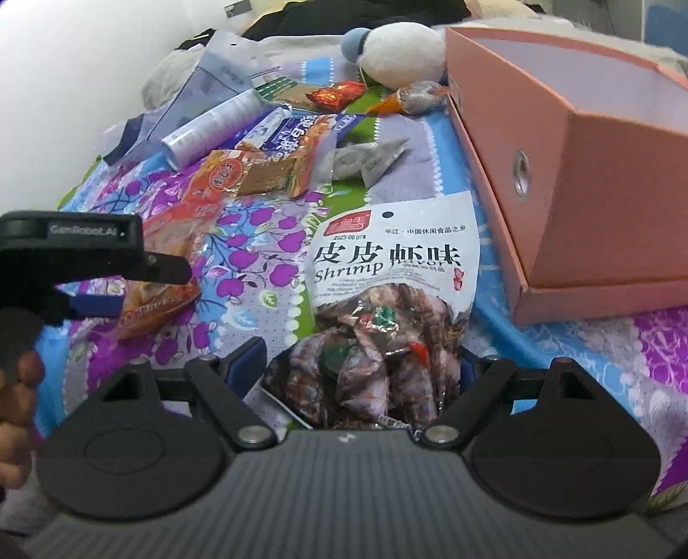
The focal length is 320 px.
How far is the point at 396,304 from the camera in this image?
5.17 inches

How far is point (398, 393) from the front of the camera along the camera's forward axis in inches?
4.35

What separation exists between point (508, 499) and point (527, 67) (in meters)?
0.419

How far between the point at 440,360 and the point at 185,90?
0.472 meters

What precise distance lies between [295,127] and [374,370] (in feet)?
1.086

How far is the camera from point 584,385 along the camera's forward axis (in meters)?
0.065

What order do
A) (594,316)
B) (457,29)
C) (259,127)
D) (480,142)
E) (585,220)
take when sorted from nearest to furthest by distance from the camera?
(585,220) < (594,316) < (480,142) < (457,29) < (259,127)

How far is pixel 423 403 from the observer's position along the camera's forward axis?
10.7cm

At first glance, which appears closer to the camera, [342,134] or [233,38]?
[342,134]

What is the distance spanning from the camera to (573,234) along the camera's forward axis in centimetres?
11.1

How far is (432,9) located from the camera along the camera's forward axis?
650 millimetres

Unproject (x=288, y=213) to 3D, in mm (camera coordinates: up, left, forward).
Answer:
(46, 51, 266)

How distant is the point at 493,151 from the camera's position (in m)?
0.182

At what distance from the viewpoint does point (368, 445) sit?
0.054 m

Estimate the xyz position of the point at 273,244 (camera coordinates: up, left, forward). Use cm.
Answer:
(1.7, 5.6, 23.2)

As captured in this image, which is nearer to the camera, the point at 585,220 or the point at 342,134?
the point at 585,220

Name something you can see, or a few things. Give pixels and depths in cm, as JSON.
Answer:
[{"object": "orange bag", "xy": [167, 241], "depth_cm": 23.6}, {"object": "pink box", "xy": [602, 172], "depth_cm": 8.6}, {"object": "white shrimp-flavour bag", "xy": [387, 293], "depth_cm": 13.6}]

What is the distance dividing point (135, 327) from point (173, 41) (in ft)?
6.606
